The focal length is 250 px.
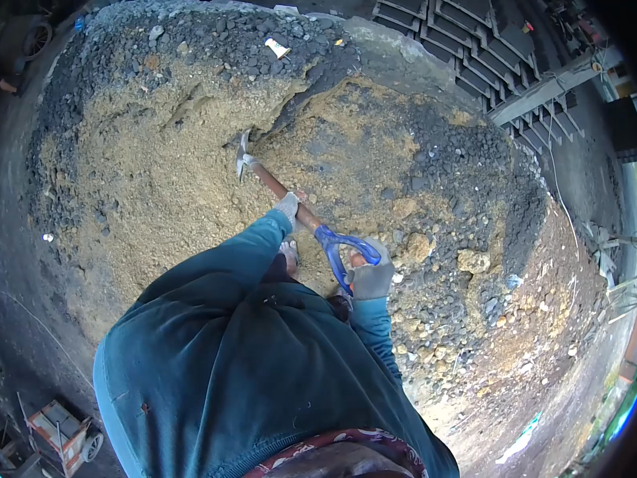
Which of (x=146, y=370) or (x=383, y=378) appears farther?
(x=383, y=378)

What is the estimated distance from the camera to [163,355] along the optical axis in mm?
131

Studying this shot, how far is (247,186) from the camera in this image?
1195 millimetres

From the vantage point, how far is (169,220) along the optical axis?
1119 millimetres

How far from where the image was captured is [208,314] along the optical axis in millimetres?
214

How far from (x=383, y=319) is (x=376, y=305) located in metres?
0.030

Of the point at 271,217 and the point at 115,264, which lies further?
the point at 115,264

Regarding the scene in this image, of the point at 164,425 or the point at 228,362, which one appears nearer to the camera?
the point at 164,425

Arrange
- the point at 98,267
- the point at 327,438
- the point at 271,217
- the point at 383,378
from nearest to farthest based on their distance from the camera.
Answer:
the point at 327,438, the point at 383,378, the point at 271,217, the point at 98,267

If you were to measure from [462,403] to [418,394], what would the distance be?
1.892 ft

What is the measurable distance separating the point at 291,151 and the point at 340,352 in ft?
3.891

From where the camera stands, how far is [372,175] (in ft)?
4.415

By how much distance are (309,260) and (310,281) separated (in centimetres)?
11.7

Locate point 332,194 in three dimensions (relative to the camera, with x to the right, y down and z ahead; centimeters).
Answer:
(8.0, -24.8, 135.8)

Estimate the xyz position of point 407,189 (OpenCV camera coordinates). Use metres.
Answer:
(0.526, -0.286, 1.355)

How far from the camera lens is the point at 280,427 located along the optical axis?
125 mm

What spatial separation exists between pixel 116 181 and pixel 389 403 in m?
1.547

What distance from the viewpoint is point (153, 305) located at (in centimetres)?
17.9

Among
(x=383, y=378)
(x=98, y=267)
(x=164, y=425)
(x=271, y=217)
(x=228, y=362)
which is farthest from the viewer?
(x=98, y=267)

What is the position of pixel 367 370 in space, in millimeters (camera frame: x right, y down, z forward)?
(61, 153, 255)

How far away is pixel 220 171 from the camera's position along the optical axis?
3.640ft

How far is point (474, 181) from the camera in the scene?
47.52 inches

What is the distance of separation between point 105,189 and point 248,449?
63.30 inches
